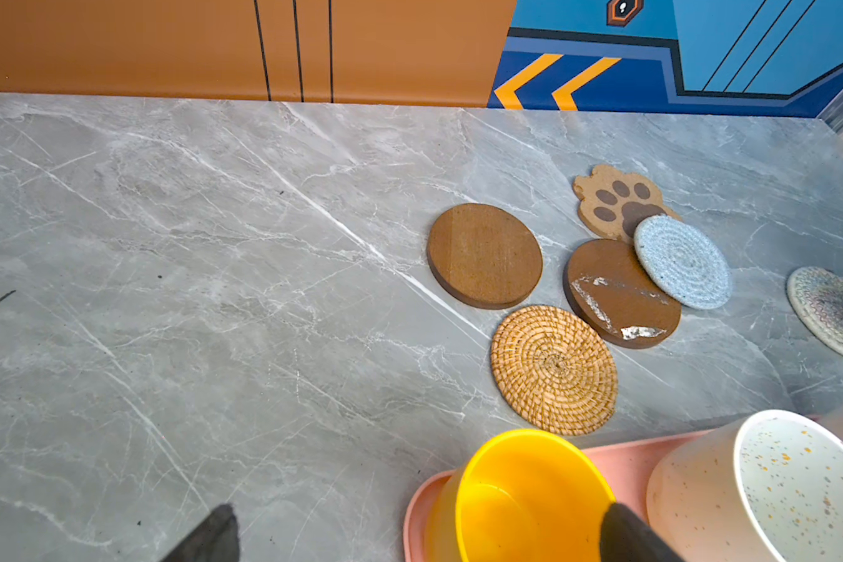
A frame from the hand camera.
> how far forward along the gripper's pointing direction is the yellow cup at (518,538) relative to the finger tips
11.1 cm
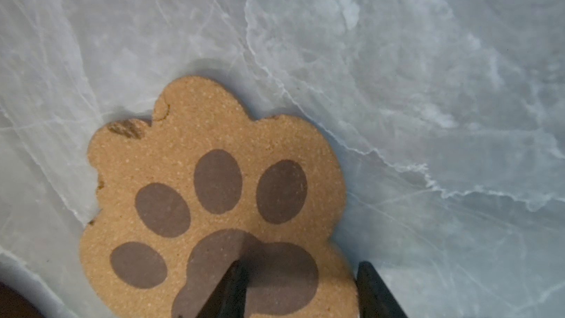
> how far forward along the gripper's pointing direction is the paw coaster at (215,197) relative to the finger tips
1.4 cm
